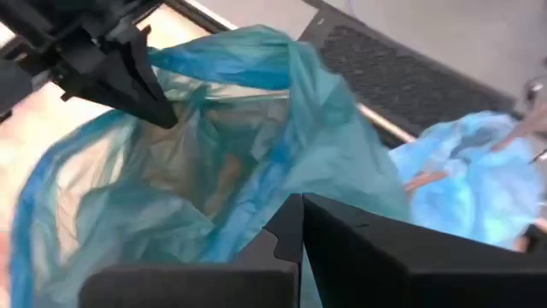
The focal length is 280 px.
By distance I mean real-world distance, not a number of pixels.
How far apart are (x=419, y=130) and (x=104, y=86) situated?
697 millimetres

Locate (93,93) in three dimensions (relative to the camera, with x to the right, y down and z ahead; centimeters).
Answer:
(-14.1, -4.8, 21.3)

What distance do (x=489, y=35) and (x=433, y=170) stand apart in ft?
5.60

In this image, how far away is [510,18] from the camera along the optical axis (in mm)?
1558

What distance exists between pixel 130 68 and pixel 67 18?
0.05 meters

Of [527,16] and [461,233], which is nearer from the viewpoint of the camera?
[461,233]

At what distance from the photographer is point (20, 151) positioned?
459 millimetres

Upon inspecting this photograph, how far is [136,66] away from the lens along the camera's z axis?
21.6cm

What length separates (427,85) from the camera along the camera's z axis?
29.22 inches

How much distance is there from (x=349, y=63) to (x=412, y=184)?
535 millimetres

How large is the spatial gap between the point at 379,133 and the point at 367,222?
44.3cm

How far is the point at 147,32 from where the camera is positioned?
0.733ft

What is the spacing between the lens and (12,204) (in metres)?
0.43

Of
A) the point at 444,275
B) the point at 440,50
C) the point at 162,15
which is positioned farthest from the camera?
the point at 440,50

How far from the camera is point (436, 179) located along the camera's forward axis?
312 millimetres

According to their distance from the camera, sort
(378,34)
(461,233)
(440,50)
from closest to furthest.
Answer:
(461,233) → (378,34) → (440,50)

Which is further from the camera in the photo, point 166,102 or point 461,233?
point 461,233

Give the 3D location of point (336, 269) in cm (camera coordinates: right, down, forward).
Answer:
(1.6, 2.9, 7.1)

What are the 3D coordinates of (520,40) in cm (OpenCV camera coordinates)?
(135.8, -63.3, 151.4)

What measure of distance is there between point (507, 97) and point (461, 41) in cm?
97.5

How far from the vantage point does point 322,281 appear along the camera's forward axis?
81 mm

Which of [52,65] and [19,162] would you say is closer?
[52,65]

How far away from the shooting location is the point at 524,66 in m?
1.46
